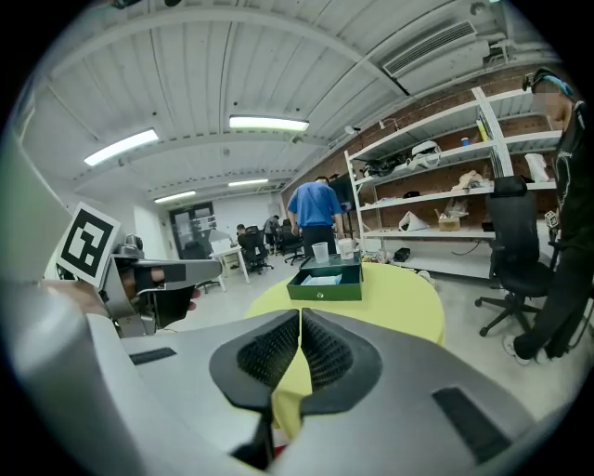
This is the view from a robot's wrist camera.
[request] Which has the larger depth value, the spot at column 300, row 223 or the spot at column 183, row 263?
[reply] It would be the spot at column 300, row 223.
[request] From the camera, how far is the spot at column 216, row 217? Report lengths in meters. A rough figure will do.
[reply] About 5.1 m.
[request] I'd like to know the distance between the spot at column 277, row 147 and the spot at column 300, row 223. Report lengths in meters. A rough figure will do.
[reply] Around 2.7 m, point to point.
